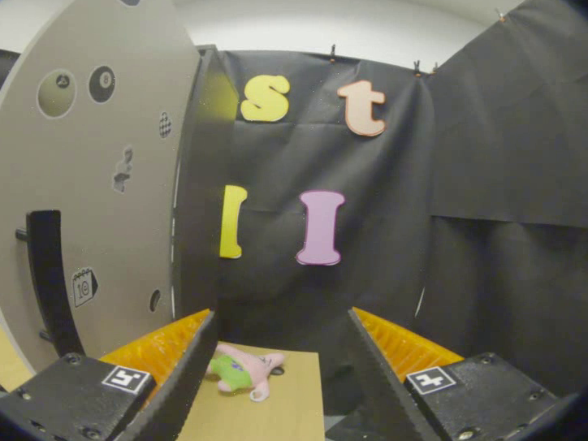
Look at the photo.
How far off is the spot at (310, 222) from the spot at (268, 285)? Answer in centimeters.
About 30.9 cm
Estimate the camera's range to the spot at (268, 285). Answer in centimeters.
About 94.7 cm
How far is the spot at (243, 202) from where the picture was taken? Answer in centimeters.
About 92.8 cm
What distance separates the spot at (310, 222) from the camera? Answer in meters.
About 0.920 m
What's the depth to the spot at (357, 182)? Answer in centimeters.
About 88.8 cm
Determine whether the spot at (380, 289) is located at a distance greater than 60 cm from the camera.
Yes
